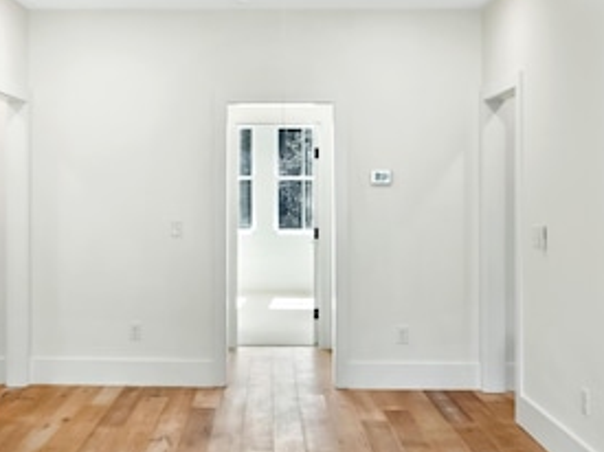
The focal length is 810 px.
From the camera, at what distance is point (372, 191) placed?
223 inches

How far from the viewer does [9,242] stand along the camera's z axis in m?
5.42

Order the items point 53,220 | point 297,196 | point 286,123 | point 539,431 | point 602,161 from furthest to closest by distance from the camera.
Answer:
point 297,196 > point 286,123 > point 53,220 > point 539,431 > point 602,161

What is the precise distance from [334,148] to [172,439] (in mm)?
2289

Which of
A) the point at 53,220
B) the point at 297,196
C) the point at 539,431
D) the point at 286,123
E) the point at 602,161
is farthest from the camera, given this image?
the point at 297,196

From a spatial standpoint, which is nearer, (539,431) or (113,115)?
(539,431)

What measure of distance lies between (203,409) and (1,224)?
1901 millimetres

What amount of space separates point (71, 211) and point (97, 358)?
3.43ft

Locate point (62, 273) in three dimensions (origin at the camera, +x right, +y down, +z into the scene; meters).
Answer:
(-1.68, 0.33, 5.54)

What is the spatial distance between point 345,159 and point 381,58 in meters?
0.74

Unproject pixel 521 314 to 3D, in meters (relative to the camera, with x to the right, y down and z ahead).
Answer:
(1.26, 0.51, 4.82)

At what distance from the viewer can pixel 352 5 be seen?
5445 mm

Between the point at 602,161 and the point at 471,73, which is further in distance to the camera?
the point at 471,73

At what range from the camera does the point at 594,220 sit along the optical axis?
149 inches

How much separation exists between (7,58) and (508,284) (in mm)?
3645

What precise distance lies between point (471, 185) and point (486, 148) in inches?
10.8

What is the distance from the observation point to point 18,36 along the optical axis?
5.23 m

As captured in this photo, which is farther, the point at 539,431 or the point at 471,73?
the point at 471,73

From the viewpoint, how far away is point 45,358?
555 centimetres

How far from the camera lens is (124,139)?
18.2 feet

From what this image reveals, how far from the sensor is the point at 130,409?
16.4 ft

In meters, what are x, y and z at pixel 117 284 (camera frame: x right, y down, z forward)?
(-1.29, 0.40, 5.58)

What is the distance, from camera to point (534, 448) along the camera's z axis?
4424 mm
